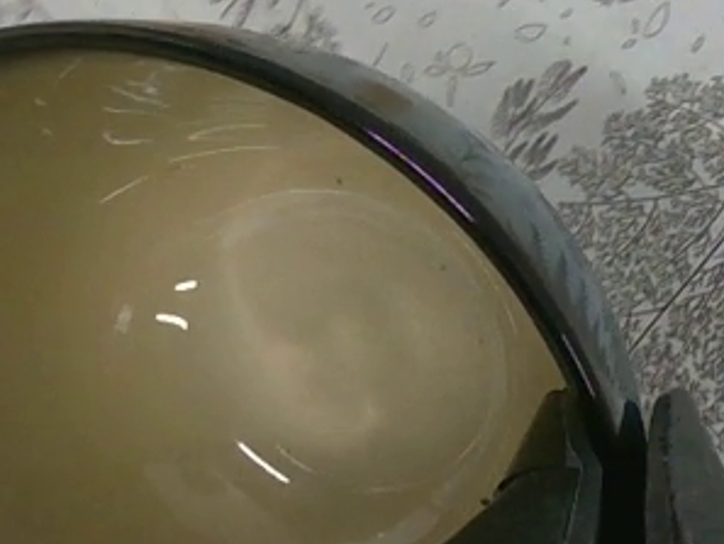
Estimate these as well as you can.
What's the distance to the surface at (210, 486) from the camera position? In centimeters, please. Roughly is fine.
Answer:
The estimated depth of the surface at (210, 486) from the camera is 19 cm.
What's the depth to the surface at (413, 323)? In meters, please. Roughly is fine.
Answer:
The surface at (413, 323) appears at a camera distance of 0.18 m.
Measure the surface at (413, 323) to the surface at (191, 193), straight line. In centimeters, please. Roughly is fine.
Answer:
As the crow flies, the surface at (413, 323) to the surface at (191, 193) is 4 cm.
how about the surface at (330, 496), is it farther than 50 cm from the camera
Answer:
no
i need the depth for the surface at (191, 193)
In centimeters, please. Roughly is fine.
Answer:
In this image, the depth of the surface at (191, 193) is roughly 18 cm.
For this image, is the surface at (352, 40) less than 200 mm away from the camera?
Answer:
no
